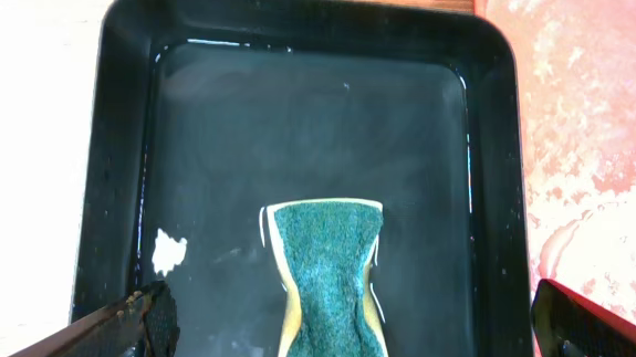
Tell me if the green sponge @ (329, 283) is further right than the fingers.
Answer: No.
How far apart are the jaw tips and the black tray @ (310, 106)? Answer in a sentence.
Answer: The black tray @ (310, 106) sits 12.4 centimetres from the gripper's fingertips.
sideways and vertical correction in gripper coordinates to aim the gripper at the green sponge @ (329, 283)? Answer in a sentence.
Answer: The sideways and vertical offset from the gripper's axis to the green sponge @ (329, 283) is 1.0 centimetres left and 3.9 centimetres down.
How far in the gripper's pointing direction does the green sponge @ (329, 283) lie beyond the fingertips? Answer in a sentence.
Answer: To be level with the green sponge @ (329, 283), the gripper must still advance 4.8 centimetres.
